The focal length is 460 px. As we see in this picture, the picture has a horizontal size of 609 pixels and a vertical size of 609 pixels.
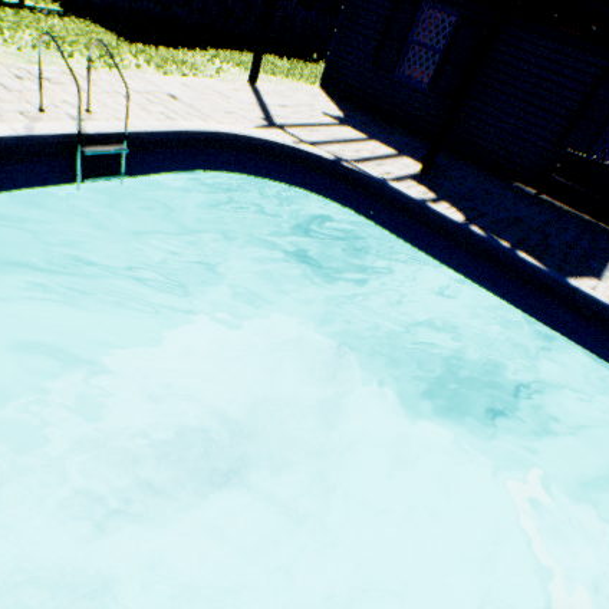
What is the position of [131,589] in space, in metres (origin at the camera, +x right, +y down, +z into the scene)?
(-1.66, 2.73, 4.05)

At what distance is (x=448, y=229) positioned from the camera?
304 inches

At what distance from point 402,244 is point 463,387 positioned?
274 cm

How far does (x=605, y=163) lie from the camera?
1062cm

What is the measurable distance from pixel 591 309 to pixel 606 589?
364 centimetres

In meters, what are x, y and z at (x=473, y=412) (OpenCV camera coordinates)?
(2.89, 1.91, 8.04)

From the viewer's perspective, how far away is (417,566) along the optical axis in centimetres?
528

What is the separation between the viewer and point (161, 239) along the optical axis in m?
8.06

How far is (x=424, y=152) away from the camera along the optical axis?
438 inches

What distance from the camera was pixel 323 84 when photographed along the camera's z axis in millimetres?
13753

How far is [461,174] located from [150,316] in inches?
290

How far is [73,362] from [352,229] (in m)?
5.30

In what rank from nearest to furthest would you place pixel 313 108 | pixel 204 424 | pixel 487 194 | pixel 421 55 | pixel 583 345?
pixel 204 424, pixel 583 345, pixel 487 194, pixel 313 108, pixel 421 55

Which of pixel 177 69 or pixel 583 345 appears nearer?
pixel 583 345

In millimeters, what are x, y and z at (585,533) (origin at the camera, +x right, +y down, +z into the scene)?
(3788, 3133, 6289)

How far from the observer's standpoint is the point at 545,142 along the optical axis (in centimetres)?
1110

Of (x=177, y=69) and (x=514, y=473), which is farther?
(x=177, y=69)

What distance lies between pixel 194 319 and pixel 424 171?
5.41 meters

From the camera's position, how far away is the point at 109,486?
15.7 feet

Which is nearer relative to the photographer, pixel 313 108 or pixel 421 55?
pixel 313 108

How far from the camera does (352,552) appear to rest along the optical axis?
515cm

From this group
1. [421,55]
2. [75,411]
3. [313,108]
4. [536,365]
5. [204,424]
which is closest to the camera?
[75,411]

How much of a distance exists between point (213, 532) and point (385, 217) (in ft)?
19.1
